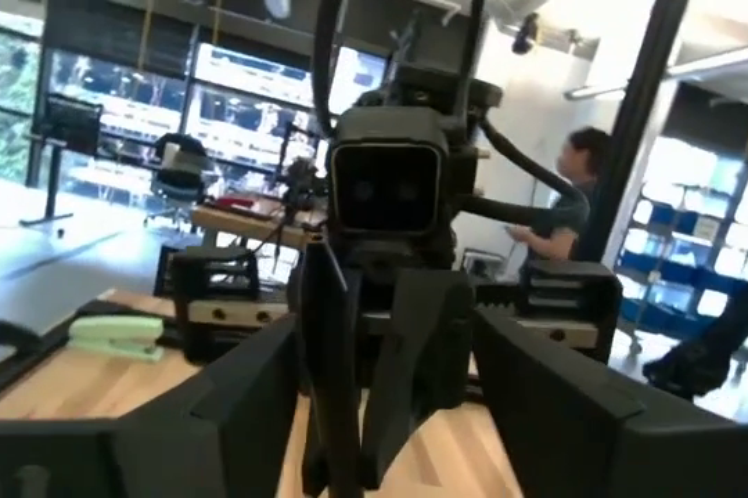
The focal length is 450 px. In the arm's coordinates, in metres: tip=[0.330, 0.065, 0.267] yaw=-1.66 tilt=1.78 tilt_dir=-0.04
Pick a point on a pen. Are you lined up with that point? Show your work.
Pen: pixel (322, 361)
Spot straight below the gripper: (358, 438)
Error right in the image: about -0.013 m
Error up in the image: about -0.010 m (as if seen from straight overhead; perspective puts the point's pixel above the landing spot)
Image right, in the arm's axes = (cos(yaw), sin(yaw)) = (cos(-1.66), sin(-1.66)) = (-0.089, -0.996)
Image up, in the arm's axes = (-sin(yaw), cos(yaw)) = (0.996, -0.089)
Move = error right * image right + error up * image up = -0.013 * (-0.089, -0.996) + (-0.010) * (0.996, -0.089) = (-0.009, 0.014) m
New position = tip + move = (0.330, 0.065) + (-0.009, 0.014) = (0.321, 0.079) m
Distance to move = sqrt((-0.009)^2 + 0.014^2) = 0.017 m
Lined up (within 0.02 m)? 0.017 < 0.02, so yes
